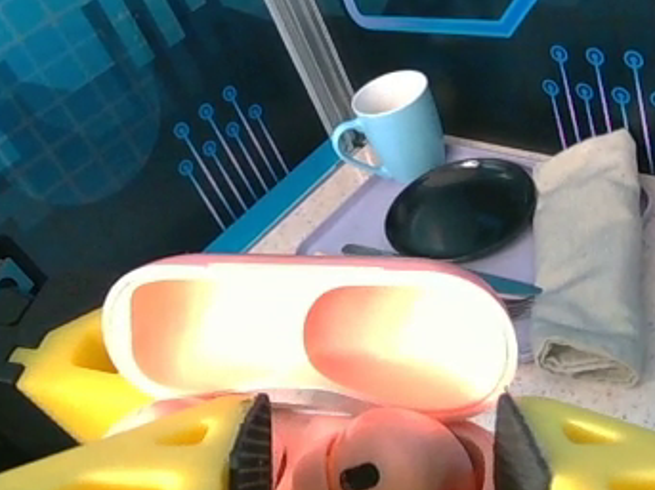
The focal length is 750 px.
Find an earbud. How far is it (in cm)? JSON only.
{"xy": [392, 477], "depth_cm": 9.5}
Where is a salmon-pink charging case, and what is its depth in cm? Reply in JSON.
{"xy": [379, 330], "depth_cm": 10.3}
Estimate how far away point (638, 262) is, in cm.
59.5
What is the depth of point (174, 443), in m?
0.078
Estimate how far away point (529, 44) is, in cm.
71.0
